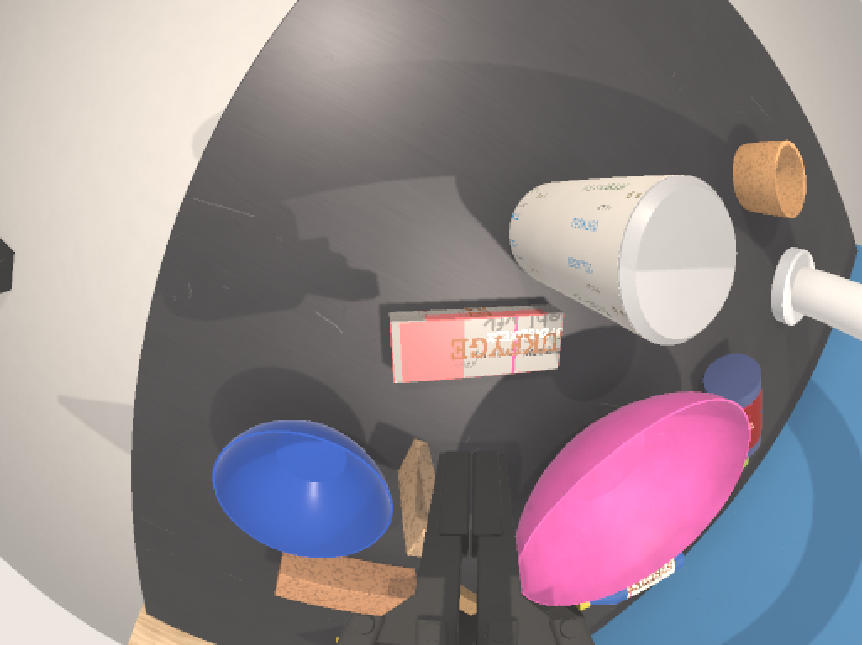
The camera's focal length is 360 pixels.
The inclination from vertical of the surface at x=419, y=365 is 90°.
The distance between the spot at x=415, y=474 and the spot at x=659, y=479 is 245 mm.
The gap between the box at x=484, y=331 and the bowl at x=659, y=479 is 47 mm.
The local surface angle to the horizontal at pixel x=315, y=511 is 53°.
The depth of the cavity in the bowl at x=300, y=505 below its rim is 51 mm.
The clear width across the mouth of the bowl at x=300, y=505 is 114 mm.
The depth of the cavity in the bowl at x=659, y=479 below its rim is 82 mm.
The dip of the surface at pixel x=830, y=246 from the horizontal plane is 0°.
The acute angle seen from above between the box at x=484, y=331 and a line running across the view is 1°.
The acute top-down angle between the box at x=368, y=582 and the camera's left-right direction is 23°.
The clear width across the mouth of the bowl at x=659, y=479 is 216 mm.
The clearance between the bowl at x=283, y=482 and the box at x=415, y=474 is 8 mm.
